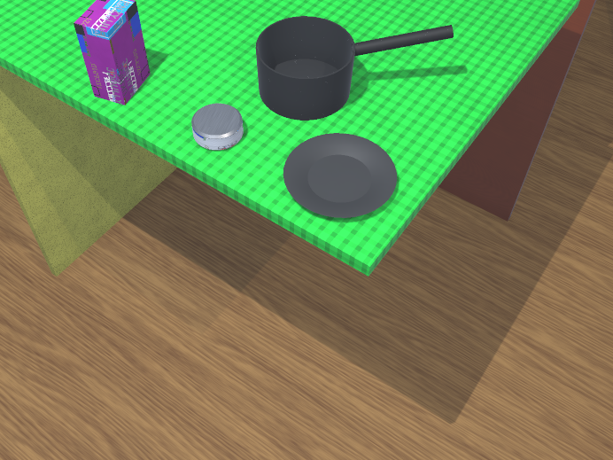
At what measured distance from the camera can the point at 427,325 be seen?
6.500 feet

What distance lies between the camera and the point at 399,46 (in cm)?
119.8

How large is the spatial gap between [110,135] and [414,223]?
3.122ft

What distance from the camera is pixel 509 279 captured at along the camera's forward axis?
6.829ft

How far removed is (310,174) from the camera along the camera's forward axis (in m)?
1.139

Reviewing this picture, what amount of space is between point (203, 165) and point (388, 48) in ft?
1.228

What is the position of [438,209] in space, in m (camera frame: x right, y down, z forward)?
(0.421, -0.065, 2.238)

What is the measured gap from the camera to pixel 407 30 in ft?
4.527

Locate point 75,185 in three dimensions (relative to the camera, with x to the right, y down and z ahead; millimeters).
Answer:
(-638, -122, 1929)

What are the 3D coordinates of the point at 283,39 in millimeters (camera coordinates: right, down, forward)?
(-41, -346, 1269)

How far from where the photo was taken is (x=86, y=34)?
1131 millimetres

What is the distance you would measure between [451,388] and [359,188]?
93.7cm

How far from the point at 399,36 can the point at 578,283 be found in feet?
3.919

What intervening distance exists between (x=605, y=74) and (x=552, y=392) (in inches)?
53.77

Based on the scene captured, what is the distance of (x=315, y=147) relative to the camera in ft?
3.823

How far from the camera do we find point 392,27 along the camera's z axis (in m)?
1.384

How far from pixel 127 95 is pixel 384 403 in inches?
41.55

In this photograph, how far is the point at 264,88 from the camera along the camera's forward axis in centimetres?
121.0
